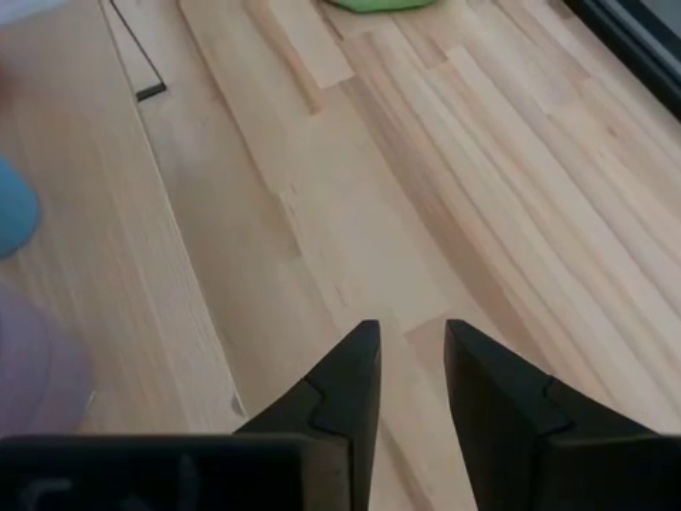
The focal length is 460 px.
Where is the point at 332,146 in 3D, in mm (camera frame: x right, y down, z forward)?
(-7, -109, 465)

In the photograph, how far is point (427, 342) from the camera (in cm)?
37.8

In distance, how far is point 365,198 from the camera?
0.44 m

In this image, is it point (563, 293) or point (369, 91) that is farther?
point (369, 91)

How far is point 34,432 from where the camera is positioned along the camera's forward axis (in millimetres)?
203

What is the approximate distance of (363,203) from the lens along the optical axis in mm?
436

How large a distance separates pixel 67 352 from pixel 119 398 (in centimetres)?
3.6

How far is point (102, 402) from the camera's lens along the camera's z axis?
24.1 centimetres

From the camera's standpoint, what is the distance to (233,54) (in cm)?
53.2

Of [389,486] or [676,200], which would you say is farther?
[676,200]

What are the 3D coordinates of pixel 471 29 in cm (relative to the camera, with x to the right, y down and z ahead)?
(14.9, -25.7, 51.0)

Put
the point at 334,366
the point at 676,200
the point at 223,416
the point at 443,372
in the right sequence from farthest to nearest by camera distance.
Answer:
the point at 676,200, the point at 443,372, the point at 223,416, the point at 334,366

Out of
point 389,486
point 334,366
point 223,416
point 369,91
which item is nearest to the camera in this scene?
point 334,366

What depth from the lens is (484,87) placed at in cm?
47.5

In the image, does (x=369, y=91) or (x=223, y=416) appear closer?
(x=223, y=416)

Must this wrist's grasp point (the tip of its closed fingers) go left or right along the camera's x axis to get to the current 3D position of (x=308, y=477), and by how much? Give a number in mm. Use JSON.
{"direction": "left", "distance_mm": 22}

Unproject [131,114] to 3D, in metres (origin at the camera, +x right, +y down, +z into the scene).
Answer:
(-0.137, -0.093, 0.314)

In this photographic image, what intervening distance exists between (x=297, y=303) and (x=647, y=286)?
0.998 ft

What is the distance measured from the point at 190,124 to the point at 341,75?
0.17 metres

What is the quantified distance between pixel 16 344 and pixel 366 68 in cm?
42.5

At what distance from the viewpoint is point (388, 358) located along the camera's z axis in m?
0.38

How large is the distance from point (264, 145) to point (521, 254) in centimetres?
27.3

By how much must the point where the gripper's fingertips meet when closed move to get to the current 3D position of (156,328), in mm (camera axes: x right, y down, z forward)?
(-117, 20, 145)

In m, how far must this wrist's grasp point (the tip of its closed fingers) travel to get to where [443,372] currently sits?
0.28

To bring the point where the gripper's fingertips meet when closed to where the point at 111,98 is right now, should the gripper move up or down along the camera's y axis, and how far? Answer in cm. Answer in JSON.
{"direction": "up", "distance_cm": 12.5}

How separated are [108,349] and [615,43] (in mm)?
548

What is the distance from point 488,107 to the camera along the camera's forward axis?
465 mm
